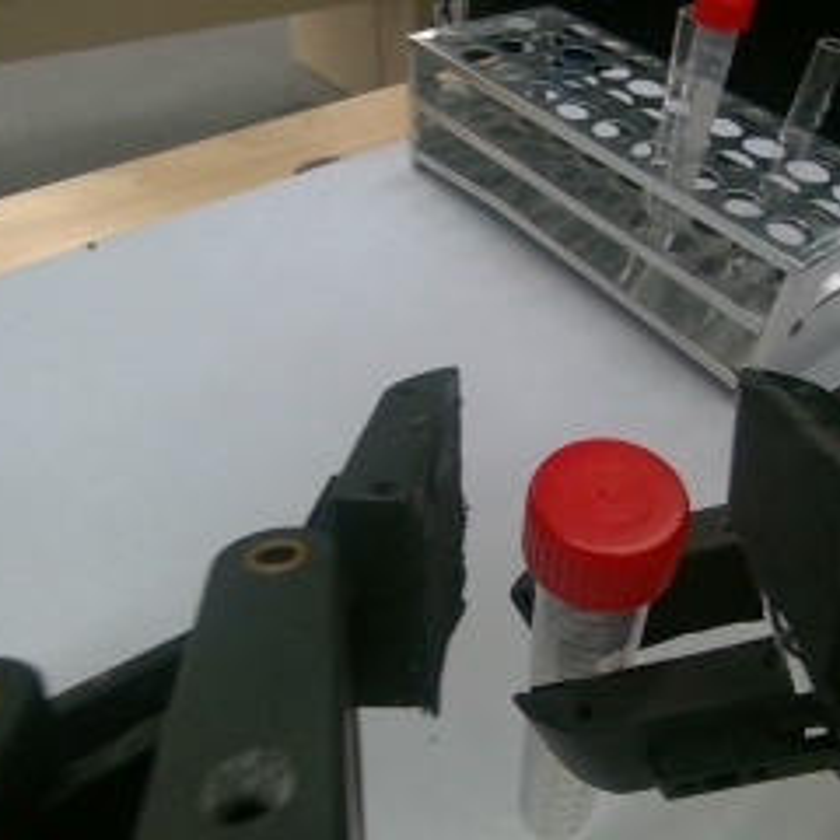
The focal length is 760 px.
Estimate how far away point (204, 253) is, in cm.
35.9
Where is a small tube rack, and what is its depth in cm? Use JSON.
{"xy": [750, 271], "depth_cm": 30.2}
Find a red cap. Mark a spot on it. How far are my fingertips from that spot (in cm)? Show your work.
Where the fingertips would meet: pixel (588, 433), depth ≈ 11.2 cm
Red cap: pixel (607, 498), depth ≈ 10.1 cm
Ahead = object depth - fingertip depth = 10.1 - 11.2 = -1.1 cm
Right of the fingertips ≈ 0.2 cm
Down from the fingertips ≈ 0.8 cm
Distance = √(ahead² + right² + down²) = √((-1.1)² + 0.2² + 0.8²) = 1.4 cm
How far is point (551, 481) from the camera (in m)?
0.10
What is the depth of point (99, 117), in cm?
181.6
